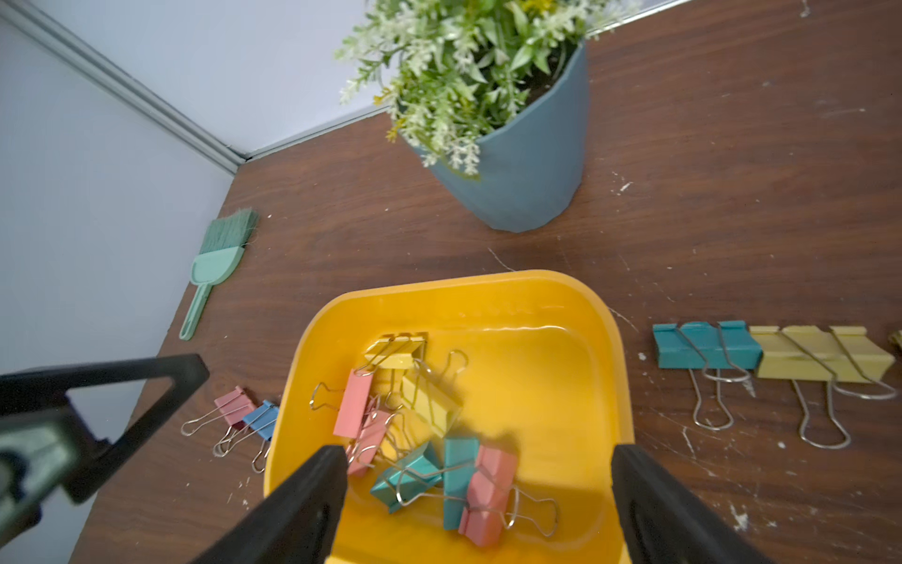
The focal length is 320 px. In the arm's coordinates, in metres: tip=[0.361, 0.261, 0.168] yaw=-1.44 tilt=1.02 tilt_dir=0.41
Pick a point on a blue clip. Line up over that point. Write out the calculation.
Blue clip: pixel (263, 417)
Spot straight below the gripper: (554, 468)
Offset right in the picture ~ -0.288 m
Offset up in the picture ~ 0.039 m
Picture right, in the arm's axes = (cos(yaw), sin(yaw)) = (cos(-1.44), sin(-1.44)) = (0.130, -0.991)
Picture up, in the arm's axes = (-sin(yaw), cos(yaw)) = (0.991, 0.130)
Move = offset right * picture right + offset up * picture up = -0.288 * (0.130, -0.991) + 0.039 * (0.991, 0.130) = (0.001, 0.290) m
New position = tip + move = (0.361, 0.261) + (0.001, 0.290) = (0.362, 0.551) m
Distance to move = sqrt(0.001**2 + 0.290**2) = 0.290 m
Lined up to begin with (within 0.02 m)? 0.290 >= 0.02, so no
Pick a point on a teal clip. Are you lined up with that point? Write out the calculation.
Teal clip: pixel (707, 344)
Spot straight below the gripper: (554, 468)
Offset right in the picture ~ 0.103 m
Offset up in the picture ~ 0.064 m
Picture right, in the arm's axes = (cos(yaw), sin(yaw)) = (cos(-1.44), sin(-1.44)) = (0.130, -0.991)
Picture up, in the arm's axes = (-sin(yaw), cos(yaw)) = (0.991, 0.130)
Move = offset right * picture right + offset up * picture up = 0.103 * (0.130, -0.991) + 0.064 * (0.991, 0.130) = (0.077, -0.094) m
New position = tip + move = (0.361, 0.261) + (0.077, -0.094) = (0.438, 0.167) m
Distance to move = sqrt(0.077**2 + (-0.094)**2) = 0.122 m
Lined up (within 0.02 m)? 0.122 >= 0.02, so no
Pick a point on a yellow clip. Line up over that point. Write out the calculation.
Yellow clip: pixel (825, 354)
Spot straight below the gripper: (554, 468)
Offset right in the picture ~ 0.153 m
Offset up in the picture ~ 0.051 m
Picture right, in the arm's axes = (cos(yaw), sin(yaw)) = (cos(-1.44), sin(-1.44)) = (0.130, -0.991)
Picture up, in the arm's axes = (-sin(yaw), cos(yaw)) = (0.991, 0.130)
Move = offset right * picture right + offset up * picture up = 0.153 * (0.130, -0.991) + 0.051 * (0.991, 0.130) = (0.070, -0.145) m
New position = tip + move = (0.361, 0.261) + (0.070, -0.145) = (0.431, 0.116) m
Distance to move = sqrt(0.070**2 + (-0.145)**2) = 0.161 m
Lined up to begin with (within 0.02 m)? 0.161 >= 0.02, so no
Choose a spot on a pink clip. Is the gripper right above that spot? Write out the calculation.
Pink clip: pixel (234, 403)
Spot straight below the gripper: (554, 468)
Offset right in the picture ~ -0.348 m
Offset up in the picture ~ 0.055 m
Picture right, in the arm's axes = (cos(yaw), sin(yaw)) = (cos(-1.44), sin(-1.44)) = (0.130, -0.991)
Picture up, in the arm's axes = (-sin(yaw), cos(yaw)) = (0.991, 0.130)
Move = offset right * picture right + offset up * picture up = -0.348 * (0.130, -0.991) + 0.055 * (0.991, 0.130) = (0.009, 0.352) m
New position = tip + move = (0.361, 0.261) + (0.009, 0.352) = (0.370, 0.613) m
Distance to move = sqrt(0.009**2 + 0.352**2) = 0.352 m
Lined up (within 0.02 m)? 0.352 >= 0.02, so no
